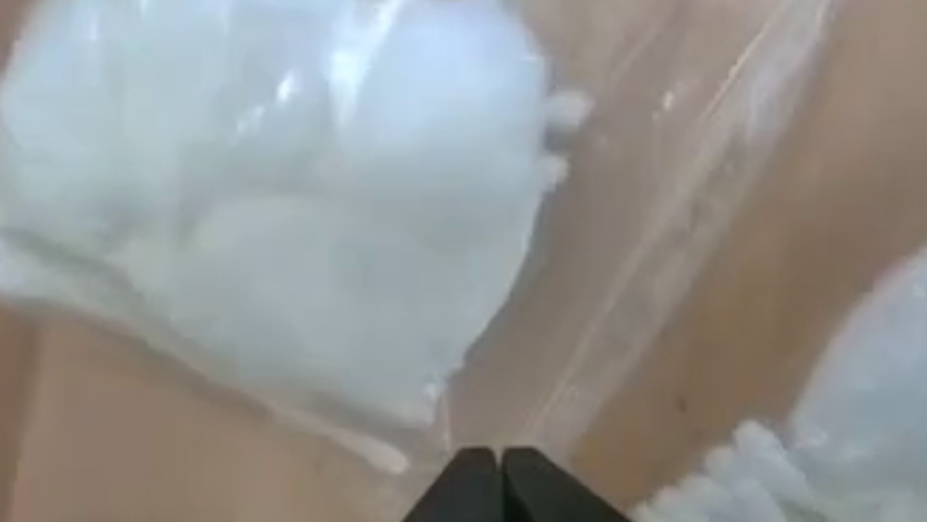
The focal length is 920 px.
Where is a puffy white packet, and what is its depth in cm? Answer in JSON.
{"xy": [347, 58], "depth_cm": 12.9}
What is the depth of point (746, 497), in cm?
12.2
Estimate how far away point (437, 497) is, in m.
0.088
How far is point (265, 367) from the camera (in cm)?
14.6
